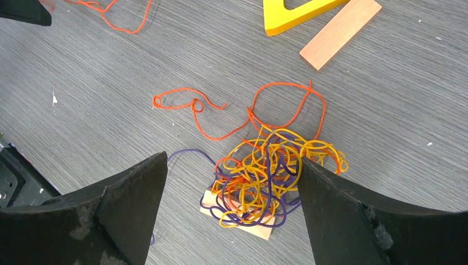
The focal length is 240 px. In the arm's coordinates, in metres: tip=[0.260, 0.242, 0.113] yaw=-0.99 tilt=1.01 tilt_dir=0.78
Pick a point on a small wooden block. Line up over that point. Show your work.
Small wooden block: at (261, 228)
Where the gripper would land: (260, 158)
Error right in the image ≈ 0.000 m
Error up in the image ≈ -0.067 m
Image right, in the arm's axes = (cos(yaw), sin(yaw)) = (cos(-0.99), sin(-0.99)) = (0.549, -0.836)
Image up, in the arm's axes = (-sin(yaw), cos(yaw)) = (0.836, 0.549)
Move = error right × image right + error up × image up = 0.000 × (0.549, -0.836) + (-0.067) × (0.836, 0.549) = (-0.056, -0.037) m
Goal = tip + move = (0.260, 0.242) + (-0.056, -0.037) = (0.204, 0.205) m
Distance to move = √((-0.056)² + (-0.037)²) = 0.067 m
Lined up before the move (within 0.02 m)? 0.067 ≥ 0.02, so no
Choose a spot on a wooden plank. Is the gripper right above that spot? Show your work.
Wooden plank: at (340, 33)
Where the gripper would land: (260, 158)
Error right in the image ≈ 0.075 m
Error up in the image ≈ 0.113 m
Image right, in the arm's axes = (cos(yaw), sin(yaw)) = (cos(-0.99), sin(-0.99)) = (0.549, -0.836)
Image up, in the arm's axes = (-sin(yaw), cos(yaw)) = (0.836, 0.549)
Move = error right × image right + error up × image up = 0.075 × (0.549, -0.836) + 0.113 × (0.836, 0.549) = (0.136, -0.001) m
Goal = tip + move = (0.260, 0.242) + (0.136, -0.001) = (0.396, 0.241) m
Distance to move = √(0.136² + (-0.001)²) = 0.136 m
Lined up (within 0.02 m)? 0.136 ≥ 0.02, so no
